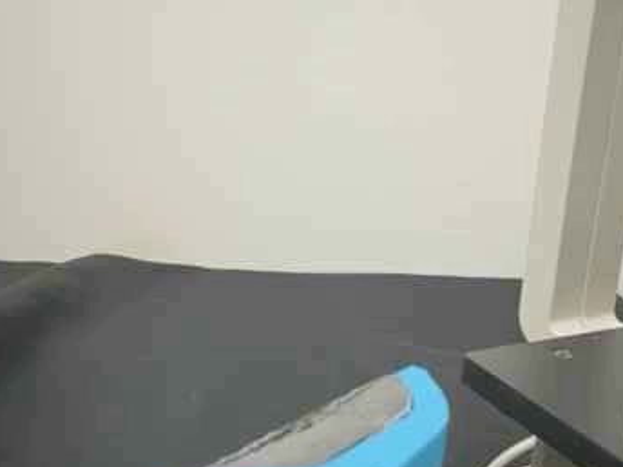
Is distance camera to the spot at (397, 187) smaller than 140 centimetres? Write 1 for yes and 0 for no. 1
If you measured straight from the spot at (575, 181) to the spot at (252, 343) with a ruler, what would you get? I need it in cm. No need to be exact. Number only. 32
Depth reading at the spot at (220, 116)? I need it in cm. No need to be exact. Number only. 75
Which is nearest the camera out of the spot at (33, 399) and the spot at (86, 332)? spot at (33, 399)
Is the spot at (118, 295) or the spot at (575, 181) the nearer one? spot at (575, 181)
